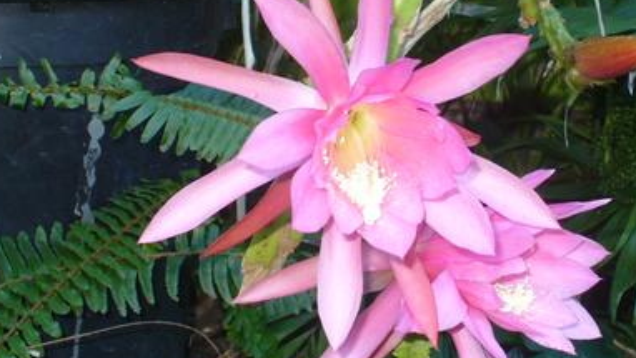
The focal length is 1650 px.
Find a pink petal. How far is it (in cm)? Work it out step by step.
Pixel: (233, 80)
Edges: (139, 57), (323, 102)
Apparent span = √((323 − 139)² + (102 − 57)²) = 189 px
Actual span ≈ 6.8 cm
Distance = focal length × actual span / apparent span = 1650 × 6.8 / 189 = 59.4 cm
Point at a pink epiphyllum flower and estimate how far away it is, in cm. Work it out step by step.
Pixel: (355, 137)
Edges: (142, 57), (551, 227)
Apparent span = √((551 − 142)² + (227 − 57)²) = 443 px
Actual span ≈ 15.6 cm
Distance = focal length × actual span / apparent span = 1650 × 15.6 / 443 = 58.1 cm
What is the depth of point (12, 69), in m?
0.93
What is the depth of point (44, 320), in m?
0.90
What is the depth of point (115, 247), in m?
0.92
